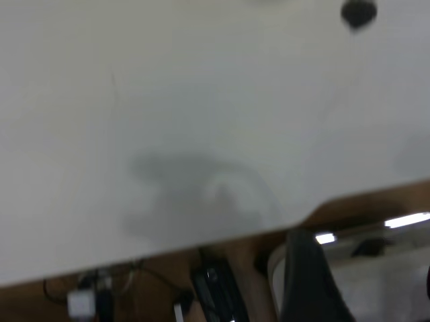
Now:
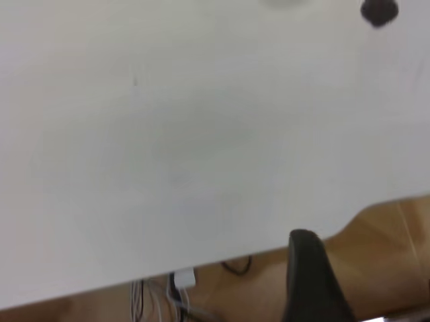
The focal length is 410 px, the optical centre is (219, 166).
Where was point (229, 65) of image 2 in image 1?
[206, 61]
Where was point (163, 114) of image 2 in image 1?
[142, 111]
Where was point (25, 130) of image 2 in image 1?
[5, 124]
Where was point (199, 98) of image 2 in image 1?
[177, 95]
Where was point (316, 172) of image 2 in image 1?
[283, 171]
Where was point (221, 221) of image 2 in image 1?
[197, 214]
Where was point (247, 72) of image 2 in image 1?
[223, 69]
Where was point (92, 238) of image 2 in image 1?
[81, 229]
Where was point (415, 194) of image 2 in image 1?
[365, 192]
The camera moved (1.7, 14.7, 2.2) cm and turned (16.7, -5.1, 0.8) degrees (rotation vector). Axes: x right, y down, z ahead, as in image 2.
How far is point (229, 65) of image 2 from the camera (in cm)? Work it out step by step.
Same point in image 1: (206, 61)
Lens distortion: small
With the camera's turn undone = (206, 61) rotated by (-16.7, 5.1, -0.8) degrees = (242, 183)
Disparity in y = 183 - 65 = 118 px
Pixels from centre = 183 - 166 = 17 px
Depth = (focal length * move down - pixels from centre * move ahead) / disparity = (410 * 14.7 - 17 * 2.2) / 118 = (6027 - 37.4) / 118 = 5989.6 / 118 = 50.8 cm
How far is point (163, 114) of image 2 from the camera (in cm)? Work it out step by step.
Same point in image 1: (142, 111)
Lens distortion: small
With the camera's turn undone = (142, 111) rotated by (-16.7, 5.1, -0.8) degrees = (179, 232)
Disparity in y = 232 - 114 = 118 px
Pixels from centre = 232 - 166 = 66 px
Depth = (focal length * move down - pixels from centre * move ahead) / disparity = (410 * 14.7 - 66 * 2.2) / 118 = (6027 - 145.2) / 118 = 5881.8 / 118 = 49.8 cm
